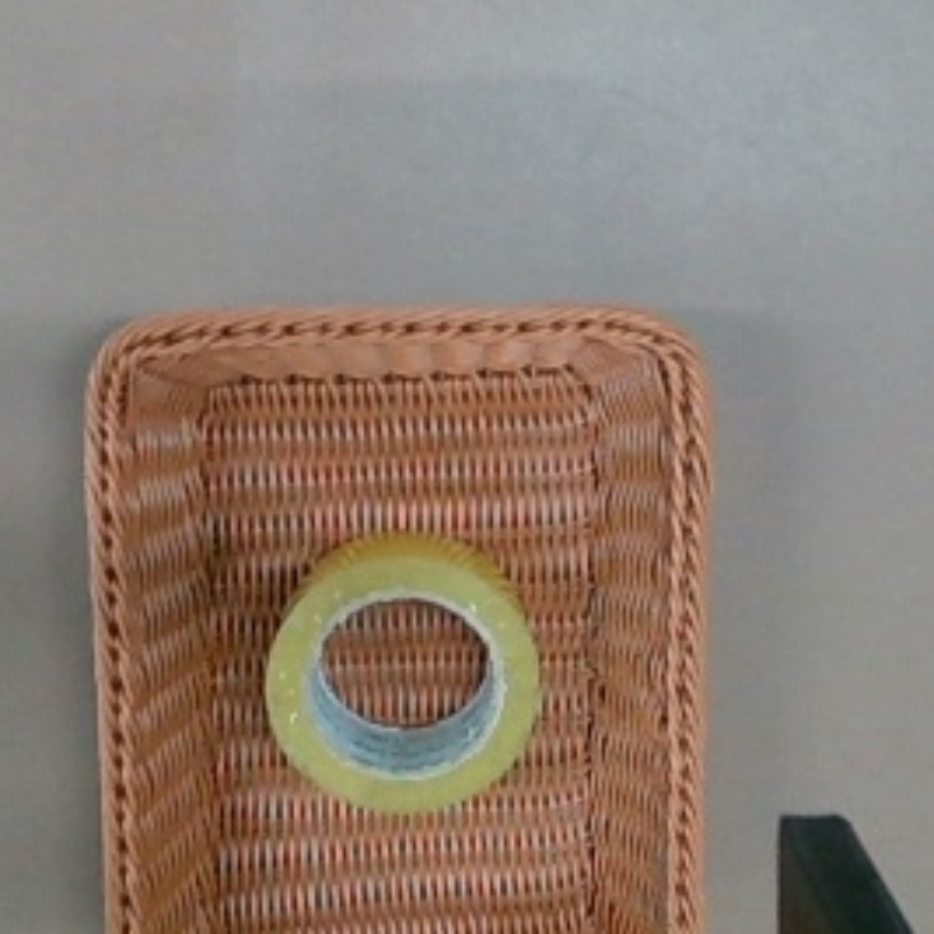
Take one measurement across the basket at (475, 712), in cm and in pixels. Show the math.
Actual size: about 24.1 cm
Opposite edges: (102, 717), (700, 710)
Size in pixels = sqrt((700 - 102)^2 + (717 - 710)^2) = 598 px
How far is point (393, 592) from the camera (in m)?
0.553
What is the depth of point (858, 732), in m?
0.612
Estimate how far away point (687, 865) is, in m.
0.556
